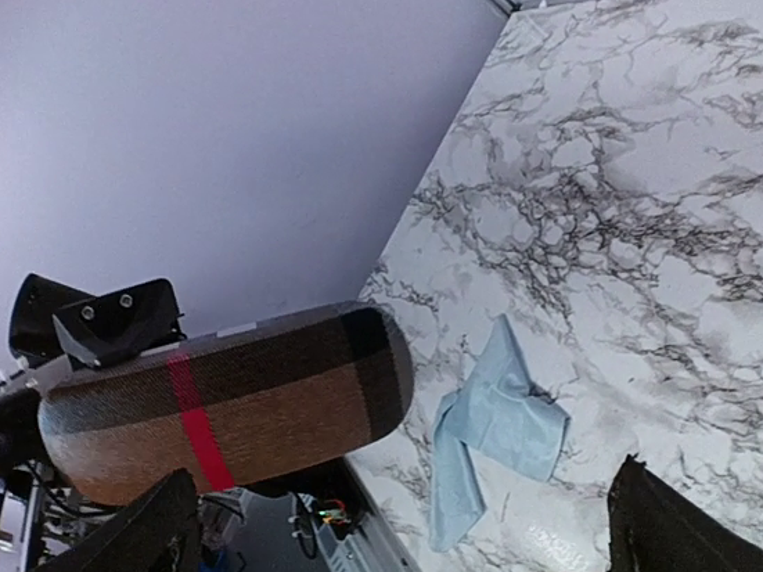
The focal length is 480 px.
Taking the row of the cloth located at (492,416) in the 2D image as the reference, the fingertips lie below it.
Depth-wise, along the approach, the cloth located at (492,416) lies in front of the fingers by 10.5 in.
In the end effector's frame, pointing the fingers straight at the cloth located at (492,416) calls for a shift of 3.5 in right and 9.4 in down.
